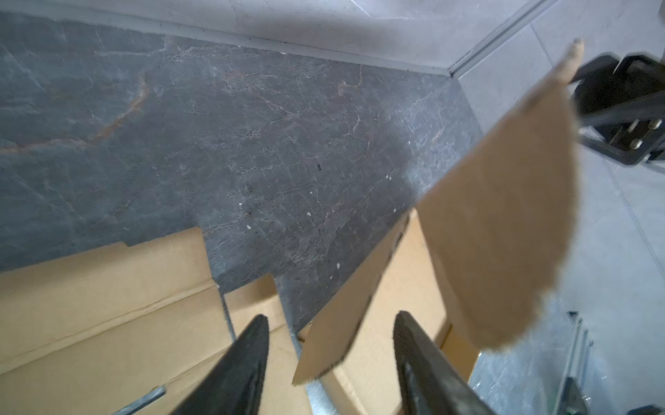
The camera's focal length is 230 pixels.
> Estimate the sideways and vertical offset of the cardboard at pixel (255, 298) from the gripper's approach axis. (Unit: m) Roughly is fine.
Go 0.07 metres left and 0.08 metres down.
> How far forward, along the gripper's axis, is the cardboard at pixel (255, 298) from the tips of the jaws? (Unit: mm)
88 millimetres.
